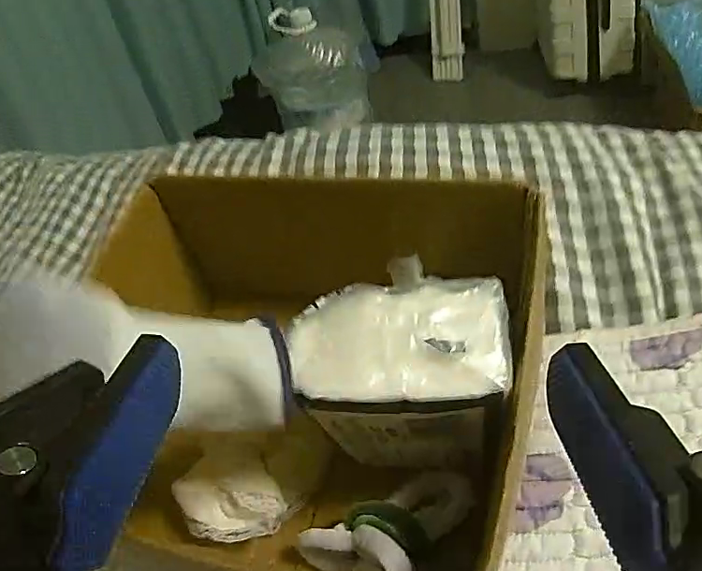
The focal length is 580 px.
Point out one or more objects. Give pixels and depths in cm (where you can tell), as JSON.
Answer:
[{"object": "white plastic-wrapped pack", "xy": [404, 341], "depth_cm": 21.5}, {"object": "open cardboard box", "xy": [517, 313]}, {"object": "crumpled white cloth", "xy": [226, 500], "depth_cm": 26.6}, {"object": "white-and-green roll", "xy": [386, 537], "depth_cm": 23.6}, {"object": "dark band", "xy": [283, 362]}]

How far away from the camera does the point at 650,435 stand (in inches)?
3.35

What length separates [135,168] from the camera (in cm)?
55.7

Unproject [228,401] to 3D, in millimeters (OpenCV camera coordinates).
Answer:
(-47, 45, 217)

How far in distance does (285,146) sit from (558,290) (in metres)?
0.284

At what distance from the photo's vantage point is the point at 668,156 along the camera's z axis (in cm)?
41.0

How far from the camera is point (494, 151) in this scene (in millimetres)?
445

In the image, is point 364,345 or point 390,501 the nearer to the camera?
point 364,345

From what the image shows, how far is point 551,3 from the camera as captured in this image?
59.52 inches

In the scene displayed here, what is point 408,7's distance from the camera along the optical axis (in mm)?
2067

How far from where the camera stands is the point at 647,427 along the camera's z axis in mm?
87

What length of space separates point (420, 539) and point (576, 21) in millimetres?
1699

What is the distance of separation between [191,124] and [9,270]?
1586mm

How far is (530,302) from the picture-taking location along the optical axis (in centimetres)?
23.1

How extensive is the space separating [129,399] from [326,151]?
0.421 meters

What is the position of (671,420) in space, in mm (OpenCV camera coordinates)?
(174, 81, 278)

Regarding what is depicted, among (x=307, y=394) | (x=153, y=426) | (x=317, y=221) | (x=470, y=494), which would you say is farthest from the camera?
(x=317, y=221)

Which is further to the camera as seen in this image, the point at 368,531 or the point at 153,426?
the point at 368,531
